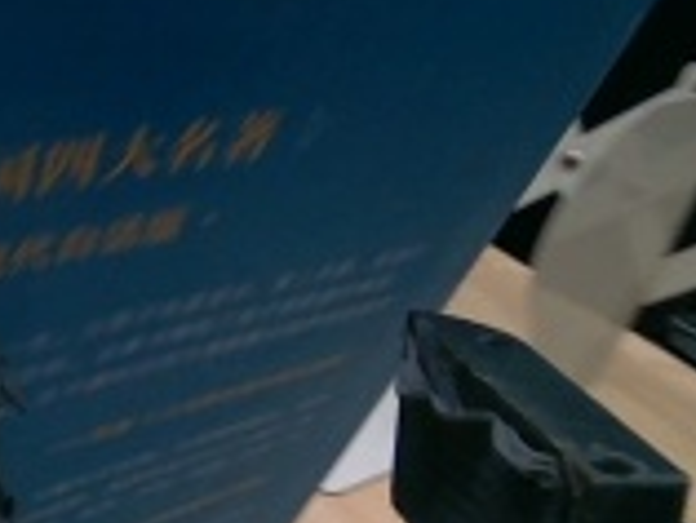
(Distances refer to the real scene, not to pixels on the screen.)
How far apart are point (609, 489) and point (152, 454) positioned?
11.2cm

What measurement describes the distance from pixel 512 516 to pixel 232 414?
0.10m

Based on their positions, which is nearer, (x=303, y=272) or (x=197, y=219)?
(x=197, y=219)

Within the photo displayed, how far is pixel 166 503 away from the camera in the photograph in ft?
0.62

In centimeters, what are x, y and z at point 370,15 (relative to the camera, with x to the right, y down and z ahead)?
(0.2, -3.0, 12.5)

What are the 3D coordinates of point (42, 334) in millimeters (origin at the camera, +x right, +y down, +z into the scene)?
(-41, 10, 126)

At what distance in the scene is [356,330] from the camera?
186 millimetres

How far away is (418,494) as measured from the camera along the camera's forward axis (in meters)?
0.10

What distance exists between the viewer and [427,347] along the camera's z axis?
101 mm

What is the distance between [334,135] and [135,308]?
0.121 ft

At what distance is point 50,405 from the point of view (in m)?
0.14

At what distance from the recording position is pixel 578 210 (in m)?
0.34

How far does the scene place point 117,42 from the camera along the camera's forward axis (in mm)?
101

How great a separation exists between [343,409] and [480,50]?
0.298ft

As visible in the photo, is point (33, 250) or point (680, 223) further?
point (680, 223)

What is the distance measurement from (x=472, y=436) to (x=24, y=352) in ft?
0.22

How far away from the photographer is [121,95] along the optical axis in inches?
4.19

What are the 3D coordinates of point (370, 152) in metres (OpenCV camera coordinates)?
(0.002, -0.016, 0.146)

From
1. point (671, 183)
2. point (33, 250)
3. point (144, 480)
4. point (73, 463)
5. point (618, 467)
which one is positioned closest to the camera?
point (618, 467)

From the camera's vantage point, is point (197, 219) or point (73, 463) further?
point (73, 463)

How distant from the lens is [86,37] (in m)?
0.10

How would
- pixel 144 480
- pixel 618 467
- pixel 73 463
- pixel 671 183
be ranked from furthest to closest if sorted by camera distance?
pixel 671 183 > pixel 144 480 > pixel 73 463 > pixel 618 467

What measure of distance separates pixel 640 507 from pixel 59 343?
3.23 inches
